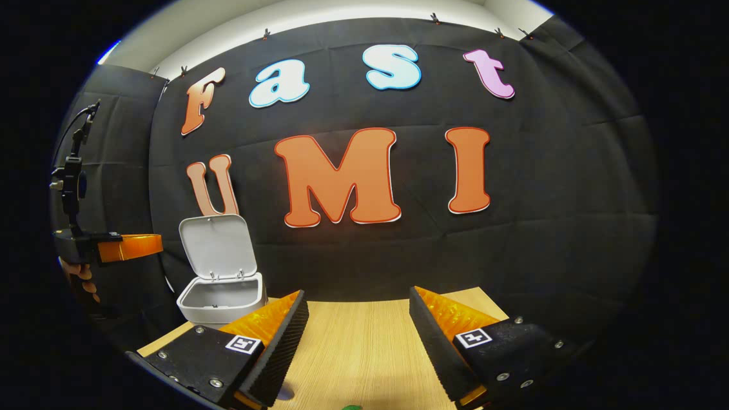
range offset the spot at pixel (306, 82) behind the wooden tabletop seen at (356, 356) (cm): 16.4
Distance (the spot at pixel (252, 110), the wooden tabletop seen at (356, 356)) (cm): 94.0
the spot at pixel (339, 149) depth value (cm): 64.2
